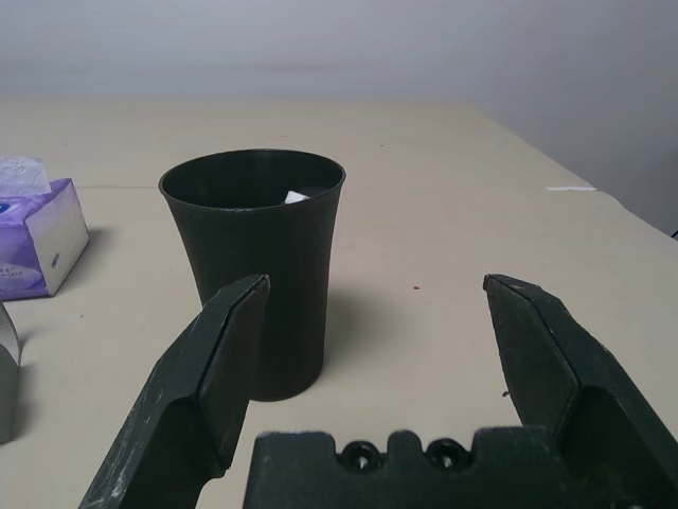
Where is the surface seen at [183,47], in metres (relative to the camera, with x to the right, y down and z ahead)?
(-0.383, -0.523, 1.061)

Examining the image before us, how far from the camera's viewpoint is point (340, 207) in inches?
17.90

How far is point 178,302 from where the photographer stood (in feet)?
0.986

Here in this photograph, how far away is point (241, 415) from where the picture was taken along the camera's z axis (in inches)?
3.92

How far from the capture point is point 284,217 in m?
0.172

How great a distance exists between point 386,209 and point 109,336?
289mm

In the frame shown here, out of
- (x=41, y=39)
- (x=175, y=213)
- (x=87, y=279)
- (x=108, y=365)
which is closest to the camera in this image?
(x=175, y=213)

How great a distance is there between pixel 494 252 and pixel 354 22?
88.6cm

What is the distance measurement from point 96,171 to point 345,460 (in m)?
0.605

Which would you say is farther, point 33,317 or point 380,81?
point 380,81

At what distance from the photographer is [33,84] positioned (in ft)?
3.686

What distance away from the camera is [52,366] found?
0.800 feet

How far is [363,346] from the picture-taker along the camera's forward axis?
0.263m

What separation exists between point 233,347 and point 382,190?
16.62 inches

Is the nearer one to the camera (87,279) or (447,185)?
(87,279)

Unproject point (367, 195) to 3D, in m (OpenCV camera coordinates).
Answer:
(0.038, -0.066, 0.485)

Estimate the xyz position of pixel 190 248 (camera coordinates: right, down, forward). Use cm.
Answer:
(-6.5, -0.2, 19.0)

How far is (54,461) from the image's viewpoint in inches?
7.51

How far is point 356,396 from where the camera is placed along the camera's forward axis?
22.7 cm

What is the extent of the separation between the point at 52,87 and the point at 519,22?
1.247m

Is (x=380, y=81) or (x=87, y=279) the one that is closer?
(x=87, y=279)

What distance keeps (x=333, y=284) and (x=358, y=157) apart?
13.46 inches

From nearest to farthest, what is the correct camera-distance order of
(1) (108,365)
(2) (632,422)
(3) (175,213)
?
(2) (632,422) < (3) (175,213) < (1) (108,365)
